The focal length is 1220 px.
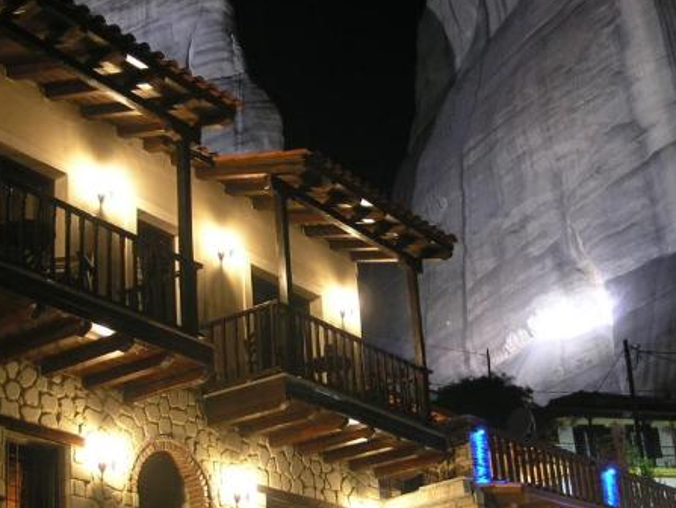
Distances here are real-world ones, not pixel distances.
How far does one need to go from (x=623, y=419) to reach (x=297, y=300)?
2560 cm

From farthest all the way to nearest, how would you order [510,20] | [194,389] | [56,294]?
[510,20], [194,389], [56,294]

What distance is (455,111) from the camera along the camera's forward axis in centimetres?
7525

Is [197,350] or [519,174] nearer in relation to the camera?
[197,350]

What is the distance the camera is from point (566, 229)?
209 ft

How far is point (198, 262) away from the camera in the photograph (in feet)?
61.7

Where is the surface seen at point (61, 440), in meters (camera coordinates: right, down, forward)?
(-3.42, 2.32, 15.28)

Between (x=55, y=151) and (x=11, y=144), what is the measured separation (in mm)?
810

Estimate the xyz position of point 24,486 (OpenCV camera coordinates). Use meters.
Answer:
(-3.80, 2.83, 14.98)

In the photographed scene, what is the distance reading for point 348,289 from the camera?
75.2 feet

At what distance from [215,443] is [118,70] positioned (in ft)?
17.8

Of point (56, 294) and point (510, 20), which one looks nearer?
point (56, 294)

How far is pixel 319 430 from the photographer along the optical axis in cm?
1856

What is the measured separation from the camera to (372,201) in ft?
69.2

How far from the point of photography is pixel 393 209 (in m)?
21.6

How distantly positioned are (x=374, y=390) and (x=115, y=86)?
6251 mm

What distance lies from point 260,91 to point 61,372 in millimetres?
46052

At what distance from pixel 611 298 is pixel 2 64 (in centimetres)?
4759

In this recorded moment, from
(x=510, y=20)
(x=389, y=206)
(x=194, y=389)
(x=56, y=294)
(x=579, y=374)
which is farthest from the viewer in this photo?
(x=510, y=20)

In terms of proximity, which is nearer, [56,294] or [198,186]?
[56,294]

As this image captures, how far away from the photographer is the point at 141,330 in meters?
15.4

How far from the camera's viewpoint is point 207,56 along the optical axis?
59771 millimetres

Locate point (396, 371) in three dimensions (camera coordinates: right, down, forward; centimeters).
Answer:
(99, 195, 2022)
